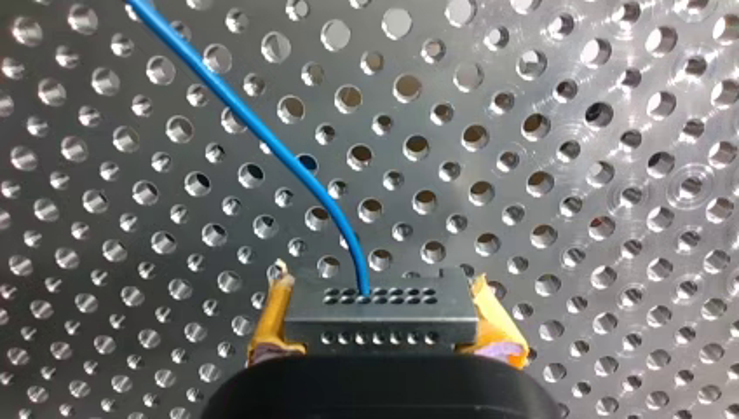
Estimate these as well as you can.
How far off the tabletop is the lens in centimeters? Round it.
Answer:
18 cm
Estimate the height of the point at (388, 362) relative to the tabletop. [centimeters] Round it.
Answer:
11 cm
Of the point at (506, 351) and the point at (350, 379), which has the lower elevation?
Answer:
the point at (506, 351)
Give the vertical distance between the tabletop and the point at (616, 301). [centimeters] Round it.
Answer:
0 cm
